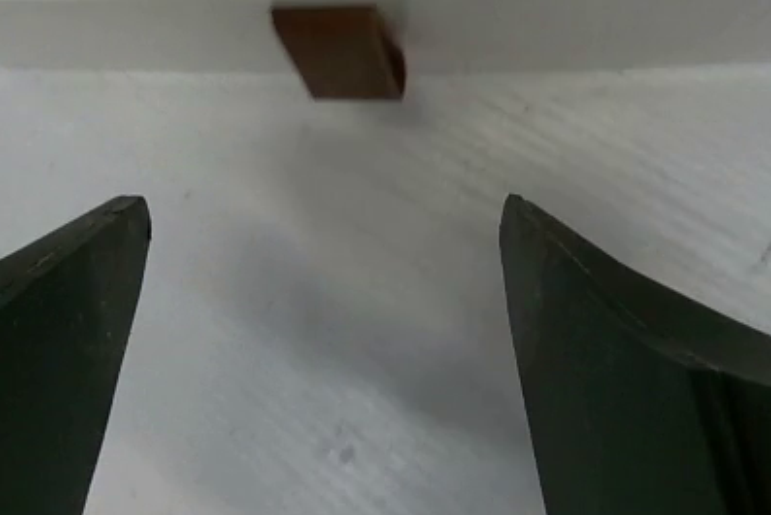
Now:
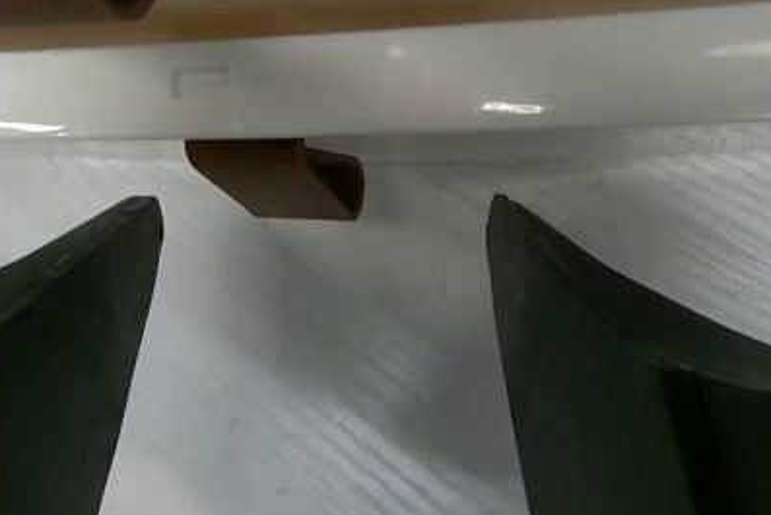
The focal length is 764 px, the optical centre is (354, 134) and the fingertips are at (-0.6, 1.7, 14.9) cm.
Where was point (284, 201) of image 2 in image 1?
[343, 77]
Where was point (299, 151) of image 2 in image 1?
[372, 16]
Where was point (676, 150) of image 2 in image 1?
[674, 56]
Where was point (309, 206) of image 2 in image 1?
[363, 83]
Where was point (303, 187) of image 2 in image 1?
[366, 58]
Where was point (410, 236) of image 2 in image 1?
[436, 137]
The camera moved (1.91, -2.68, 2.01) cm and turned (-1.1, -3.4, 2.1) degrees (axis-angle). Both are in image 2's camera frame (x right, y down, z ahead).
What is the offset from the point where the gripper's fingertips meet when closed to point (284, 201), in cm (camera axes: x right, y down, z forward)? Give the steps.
Same point in image 1: (343, 77)
Lens distortion: small
With the camera's turn undone = (343, 77) rotated by (1.1, 3.4, -2.1) degrees = (386, 62)
Shift in y = 62 - 201 = -139 px
Pixels from centre = 62 - 134 = -72 px
Depth = (focal length * move down - pixels from centre * move ahead) / shift = (764 * (-2.68) - (-72) * 2.01) / (-139) = (-2047.52 - (-144.72)) / (-139) = -1902.8 / (-139) = 13.7 cm
Right of the camera = (x - centre x) * depth / focal length = (284 - 354) * 13.7 / 764 = -1.3 cm
Down from the camera = (y - centre y) * depth / focal length = (201 - 134) * 13.7 / 764 = 1.2 cm
Offset = (right, down, depth) - fingertips = (-1.3, 1.2, 13.7) - (-0.6, 1.7, 14.9) = (-0.7, -0.5, -1.2) cm
If I closed now, would that point be between the fingertips? maybe
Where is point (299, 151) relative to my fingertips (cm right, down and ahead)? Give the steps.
Same point in image 1: (372, 16)
Lens distortion: small
With the camera's turn undone = (372, 16) rotated by (1.1, 3.4, -2.1) degrees = (413, -1)
Shift in y = -1 - 151 = -152 px
Pixels from centre = -1 - 134 = -135 px
Depth = (focal length * move down - pixels from centre * move ahead) / shift = (764 * (-2.68) - (-135) * 2.01) / (-152) = (-2047.52 - (-271.35)) / (-152) = -1776.17 / (-152) = 11.7 cm
Right of the camera = (x - centre x) * depth / focal length = (299 - 354) * 11.7 / 764 = -0.8 cm
Down from the camera = (y - centre y) * depth / focal length = (151 - 134) * 11.7 / 764 = 0.3 cm
Offset = (right, down, depth) - fingertips = (-0.8, 0.3, 11.7) - (-0.6, 1.7, 14.9) = (-0.2, -1.4, -3.2) cm
If I closed now, would that point be between the fingertips? no
